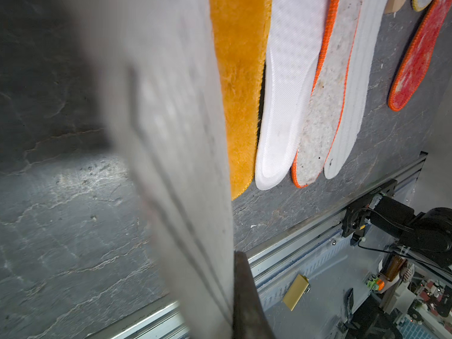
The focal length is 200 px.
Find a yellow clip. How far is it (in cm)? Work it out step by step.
Pixel: (300, 286)
Opposite edges: (287, 305), (306, 277)
Size in pixels = sqrt((306 - 287)^2 + (305 - 277)^2) = 34 px
True size: about 5.3 cm
Depth = focal length * true size / size in pixels = 200 * 5.3 / 34 = 31.2 cm
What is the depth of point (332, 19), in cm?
17.6
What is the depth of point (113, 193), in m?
0.14
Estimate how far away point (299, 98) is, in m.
0.19
